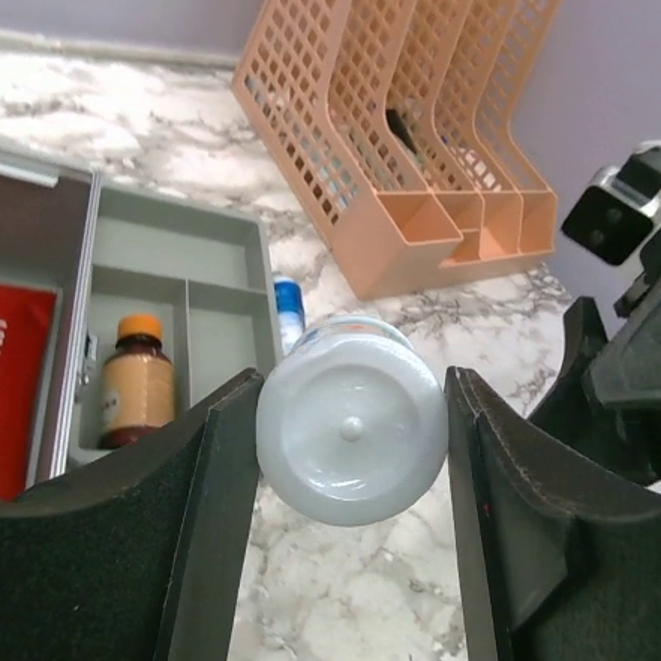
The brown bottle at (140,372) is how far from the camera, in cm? Somewhere near 36.5cm.
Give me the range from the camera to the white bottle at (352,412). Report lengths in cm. It's roughly 13.2cm from the lens.
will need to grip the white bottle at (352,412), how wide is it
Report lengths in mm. Looks like 44mm.
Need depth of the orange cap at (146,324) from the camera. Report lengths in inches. About 15.7in from the camera.
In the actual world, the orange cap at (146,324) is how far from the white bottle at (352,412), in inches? roughly 12.1in
